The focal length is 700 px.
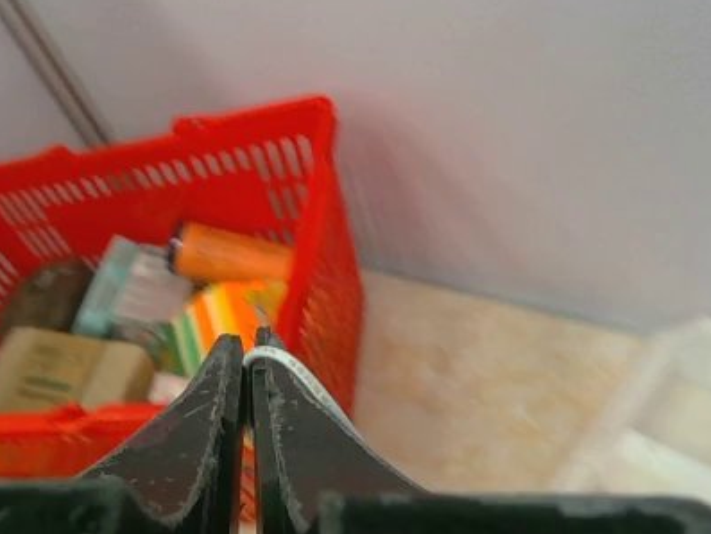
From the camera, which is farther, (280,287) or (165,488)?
(280,287)

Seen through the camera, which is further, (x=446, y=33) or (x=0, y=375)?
(x=0, y=375)

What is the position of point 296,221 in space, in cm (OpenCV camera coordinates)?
(-6.0, -4.5, 69.5)

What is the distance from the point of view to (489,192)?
629 mm

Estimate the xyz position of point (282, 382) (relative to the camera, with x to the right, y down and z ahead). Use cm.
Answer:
(-1.2, 1.9, 11.3)

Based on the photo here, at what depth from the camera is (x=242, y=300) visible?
2.035ft

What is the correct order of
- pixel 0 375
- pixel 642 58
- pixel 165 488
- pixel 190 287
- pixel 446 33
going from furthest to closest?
1. pixel 190 287
2. pixel 0 375
3. pixel 446 33
4. pixel 642 58
5. pixel 165 488

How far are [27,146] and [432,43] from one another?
53.6 centimetres

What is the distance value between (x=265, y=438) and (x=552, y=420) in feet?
1.842

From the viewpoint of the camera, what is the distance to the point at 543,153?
22.33 inches

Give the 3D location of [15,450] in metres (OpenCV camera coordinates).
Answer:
(-0.261, 0.142, 0.513)

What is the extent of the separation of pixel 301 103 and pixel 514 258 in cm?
24.8

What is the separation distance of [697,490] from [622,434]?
0.190 ft

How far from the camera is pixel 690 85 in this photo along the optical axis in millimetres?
468

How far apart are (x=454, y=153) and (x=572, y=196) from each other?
0.335 feet

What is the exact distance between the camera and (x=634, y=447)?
0.504m

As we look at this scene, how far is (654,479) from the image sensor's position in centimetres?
49.4

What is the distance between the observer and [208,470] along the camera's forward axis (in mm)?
80

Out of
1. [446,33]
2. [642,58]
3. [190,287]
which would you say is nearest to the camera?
[642,58]

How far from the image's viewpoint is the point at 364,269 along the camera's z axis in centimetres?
81.0

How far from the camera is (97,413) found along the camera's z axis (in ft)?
1.406

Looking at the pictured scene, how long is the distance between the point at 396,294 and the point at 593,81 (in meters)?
0.323

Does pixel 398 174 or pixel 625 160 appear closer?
pixel 625 160
